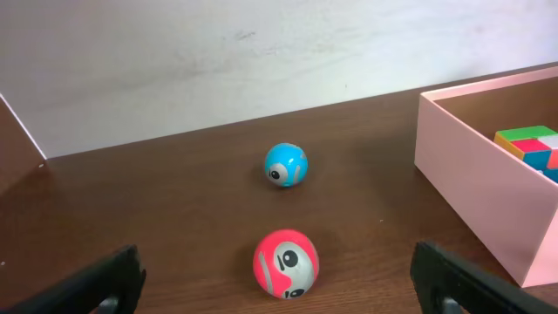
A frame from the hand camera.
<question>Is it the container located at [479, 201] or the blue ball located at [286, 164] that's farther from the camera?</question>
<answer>The blue ball.</answer>
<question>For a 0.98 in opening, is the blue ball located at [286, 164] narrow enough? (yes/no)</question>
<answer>No.</answer>
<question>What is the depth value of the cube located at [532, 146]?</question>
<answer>Approx. 12 in.</answer>
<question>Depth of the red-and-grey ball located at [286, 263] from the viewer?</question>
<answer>Approx. 9 in.</answer>
